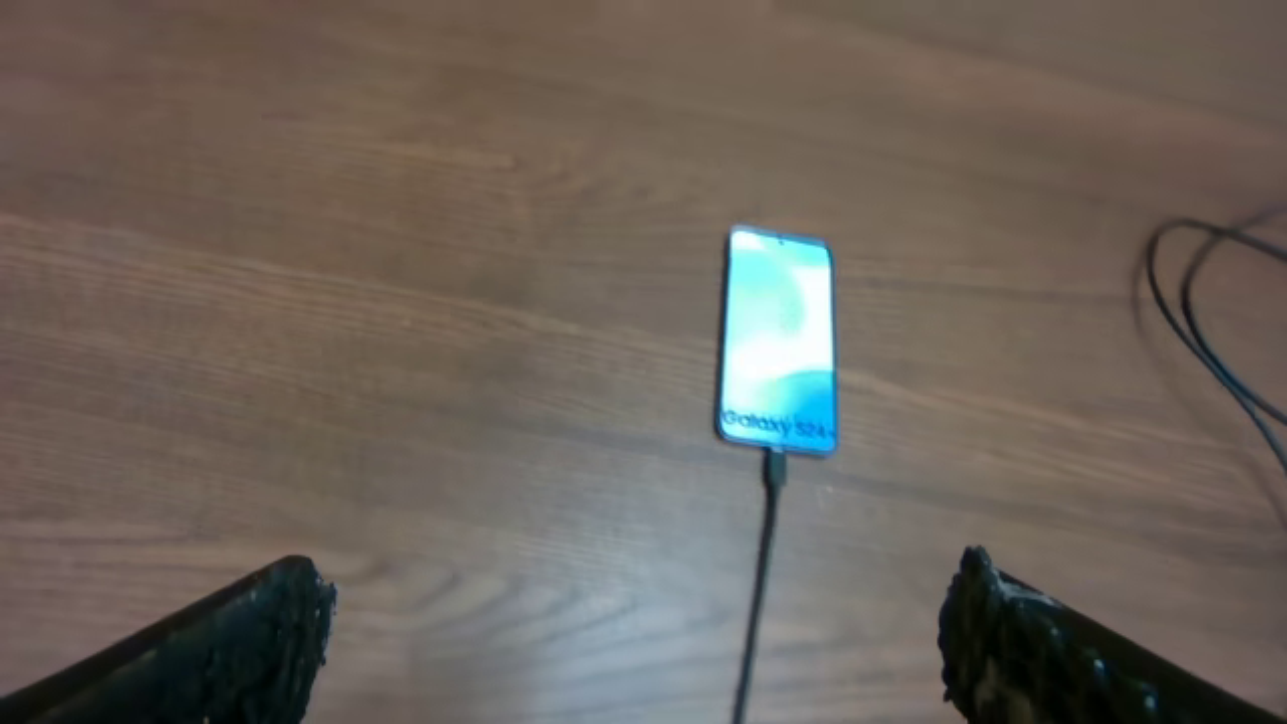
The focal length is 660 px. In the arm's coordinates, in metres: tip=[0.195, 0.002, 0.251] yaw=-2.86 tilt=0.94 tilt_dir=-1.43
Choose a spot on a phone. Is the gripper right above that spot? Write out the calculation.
Phone: pixel (775, 413)
Spot straight below the gripper: (544, 666)
Offset right in the picture ≈ 0.129 m
Offset up in the picture ≈ 0.143 m
Picture right, in the arm's axes = (cos(yaw), sin(yaw)) = (cos(-2.86), sin(-2.86)) = (-0.961, -0.278)
Picture up, in the arm's axes = (-sin(yaw), cos(yaw)) = (0.278, -0.961)
Move = offset right × picture right + offset up × picture up = 0.129 × (-0.961, -0.278) + 0.143 × (0.278, -0.961) = (-0.084, -0.173) m
New position = tip + move = (0.195, 0.002) + (-0.084, -0.173) = (0.111, -0.171) m
Distance to move = √((-0.084)² + (-0.173)²) = 0.192 m
Lined up (within 0.02 m)? 0.192 ≥ 0.02, so no
